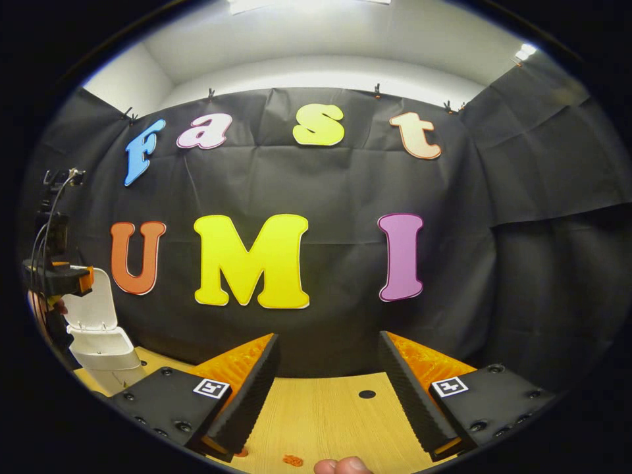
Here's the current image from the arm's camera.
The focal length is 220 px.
At what distance from the camera does the surface at (291, 296) appear?
The picture puts the surface at (291, 296) at a depth of 55.4 centimeters.
how much behind the surface at (255, 122) is the surface at (453, 118)
The camera's distance to the surface at (453, 118) is greater than its distance to the surface at (255, 122) by 10.6 centimeters.
Of the surface at (180, 305) and the surface at (472, 214), which is a longer way from the camera?
Comparing the surface at (472, 214) and the surface at (180, 305), the more distant object is the surface at (472, 214).
Can you tell how far the surface at (461, 211) is from the camera?
From the viewpoint of this photo, the surface at (461, 211) is 64.0 centimeters away.
How far is the surface at (371, 225) from where the picture was taken?
The z-distance from the camera to the surface at (371, 225) is 59.9 centimeters.
Give the 3D distance separating the surface at (180, 305) and the surface at (291, 296).
The distance of the surface at (180, 305) from the surface at (291, 296) is about 37.5 centimeters.
